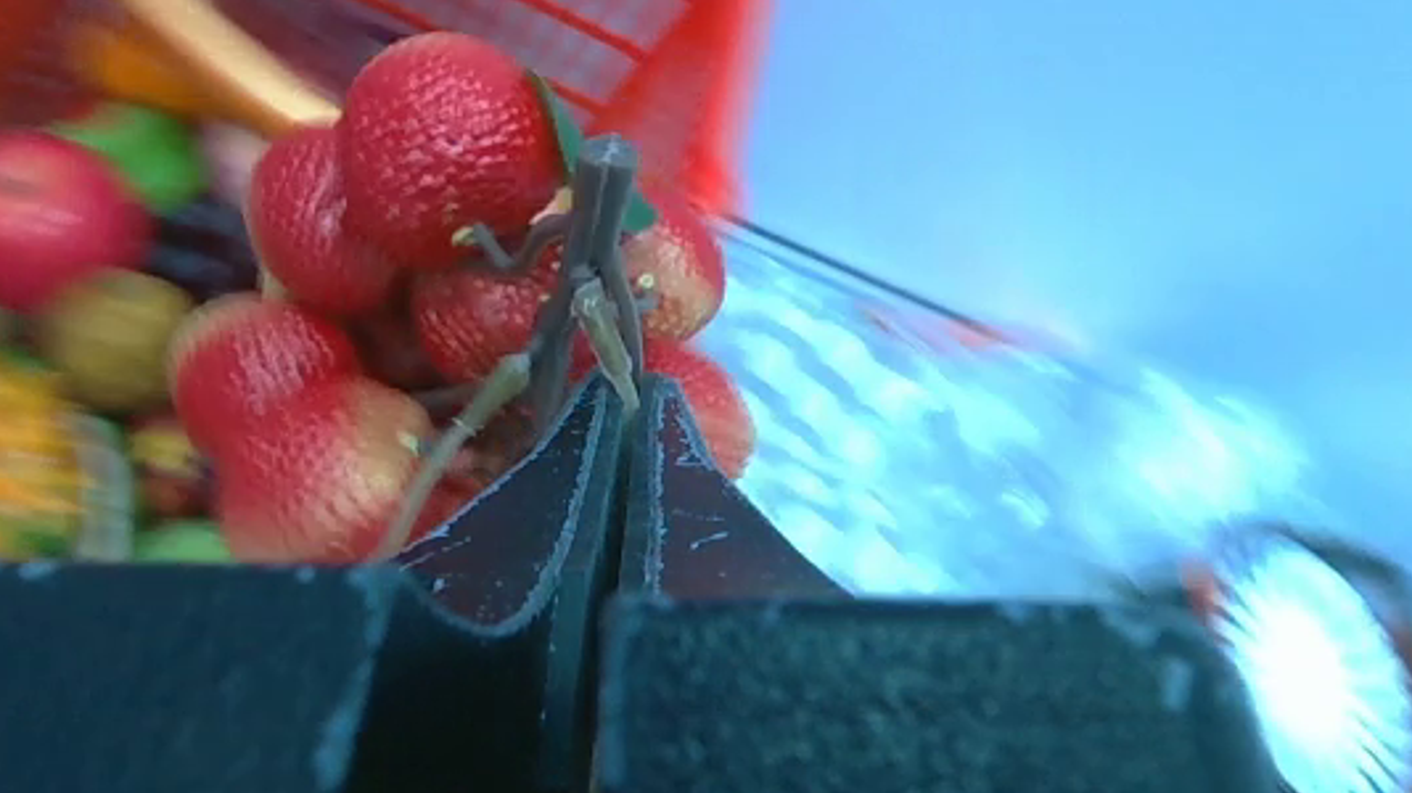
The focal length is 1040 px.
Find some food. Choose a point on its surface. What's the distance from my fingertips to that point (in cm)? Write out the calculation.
Where the fingertips would meet: pixel (640, 397), depth ≈ 14.9 cm
Food: pixel (30, 212), depth ≈ 42.3 cm
Ahead = object depth - fingertip depth = 42.3 - 14.9 = 27.4 cm
Right of the fingertips ≈ -26.3 cm
Down from the fingertips ≈ -4.3 cm
Straight-line distance = √(ahead² + right² + down²) = √(27.4² + (-26.3)² + (-4.3)²) = 38.2 cm
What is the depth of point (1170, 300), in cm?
72.3
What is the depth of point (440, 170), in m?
0.17
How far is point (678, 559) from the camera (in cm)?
8.1
